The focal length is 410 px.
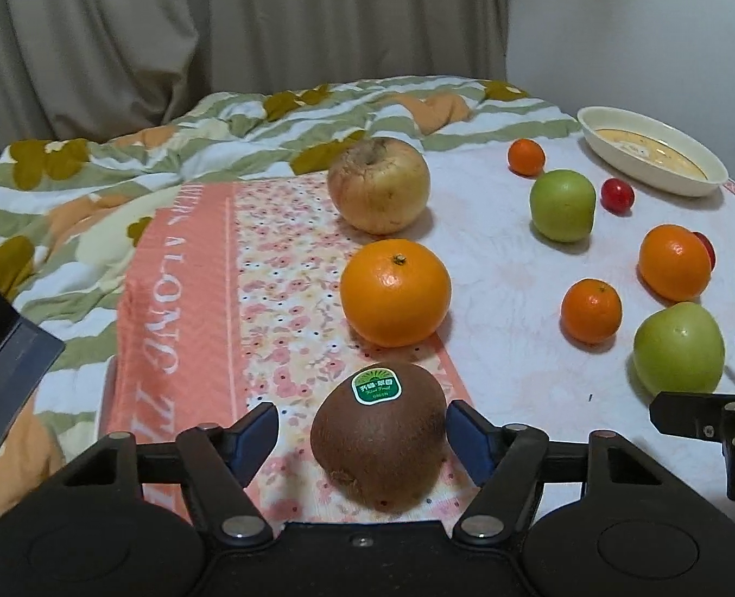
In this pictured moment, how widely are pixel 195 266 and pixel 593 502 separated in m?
0.281

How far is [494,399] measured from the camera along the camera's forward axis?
0.625 ft

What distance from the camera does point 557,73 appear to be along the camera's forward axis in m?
1.082

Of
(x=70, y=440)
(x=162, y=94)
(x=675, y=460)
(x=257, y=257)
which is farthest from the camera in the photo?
(x=162, y=94)

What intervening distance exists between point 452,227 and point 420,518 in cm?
20.8

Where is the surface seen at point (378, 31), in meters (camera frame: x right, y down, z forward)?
(0.040, -0.980, 1.252)

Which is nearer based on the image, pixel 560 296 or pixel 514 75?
pixel 560 296

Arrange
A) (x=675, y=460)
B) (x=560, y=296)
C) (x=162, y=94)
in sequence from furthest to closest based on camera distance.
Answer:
(x=162, y=94), (x=560, y=296), (x=675, y=460)

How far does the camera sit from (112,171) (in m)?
0.778

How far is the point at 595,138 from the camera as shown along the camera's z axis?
0.355m

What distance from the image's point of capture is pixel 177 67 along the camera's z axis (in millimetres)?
999

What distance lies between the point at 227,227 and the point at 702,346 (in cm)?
33.3

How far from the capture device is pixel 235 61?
1.172m

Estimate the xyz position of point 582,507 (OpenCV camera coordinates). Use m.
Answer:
(0.040, 0.038, 0.060)

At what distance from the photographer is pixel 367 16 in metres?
1.201

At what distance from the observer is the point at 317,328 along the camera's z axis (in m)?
0.233

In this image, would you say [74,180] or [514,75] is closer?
[74,180]

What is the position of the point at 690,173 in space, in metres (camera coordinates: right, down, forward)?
(0.392, -0.158, 0.359)

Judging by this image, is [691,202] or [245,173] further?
[245,173]

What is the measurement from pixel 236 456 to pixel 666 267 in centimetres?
26.3

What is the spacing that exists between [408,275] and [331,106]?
100.6cm

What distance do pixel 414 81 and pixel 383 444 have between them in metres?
1.326

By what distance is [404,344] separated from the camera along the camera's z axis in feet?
0.671
